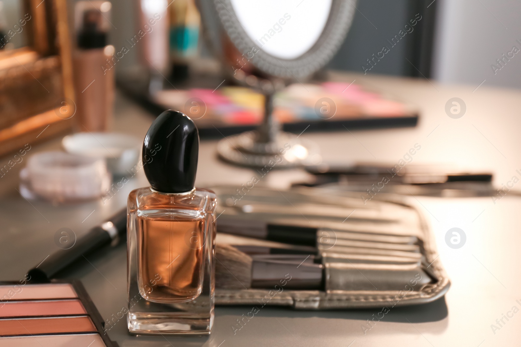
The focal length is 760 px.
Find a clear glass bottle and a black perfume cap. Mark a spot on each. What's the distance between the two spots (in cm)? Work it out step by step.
Clear glass bottle: pixel (171, 241), depth ≈ 38.2 cm
Black perfume cap: pixel (171, 152), depth ≈ 36.7 cm
Difference in the image plane ≈ 4.4 cm
Depth difference = 38.2 - 36.7 = 1.5 cm
Straight-line distance = sqrt(difference in the image plane^2 + depth difference^2) = sqrt(4.4^2 + 1.5^2) = 4.6 cm
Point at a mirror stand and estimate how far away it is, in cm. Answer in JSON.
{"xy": [268, 144], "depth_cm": 64.9}
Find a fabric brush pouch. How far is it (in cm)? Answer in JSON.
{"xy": [341, 242], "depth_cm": 44.3}
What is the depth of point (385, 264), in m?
0.420
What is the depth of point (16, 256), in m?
0.451
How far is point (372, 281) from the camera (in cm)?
41.0
